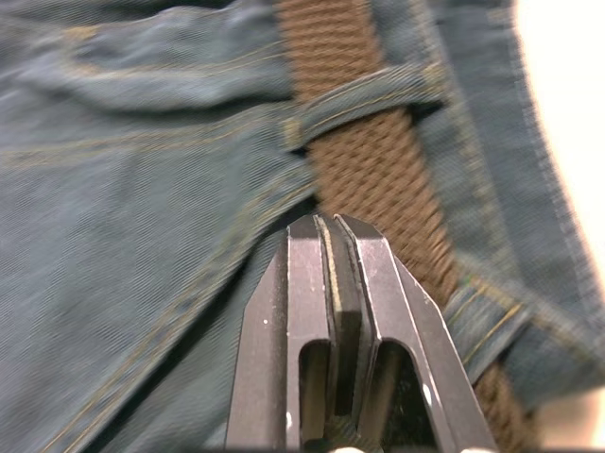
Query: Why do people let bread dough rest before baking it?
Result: Resting gives the yeast time to make gas, so the dough rises and the bread turns out lighter.
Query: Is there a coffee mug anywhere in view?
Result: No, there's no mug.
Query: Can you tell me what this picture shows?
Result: A close-up of blue denim clothing with a brown woven belt running through its loops, with dark gripper jaws reaching in from the bottom.
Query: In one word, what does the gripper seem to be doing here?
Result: Grasping
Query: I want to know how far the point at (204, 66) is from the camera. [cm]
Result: 17.0
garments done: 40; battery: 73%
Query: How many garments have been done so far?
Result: 40 garments
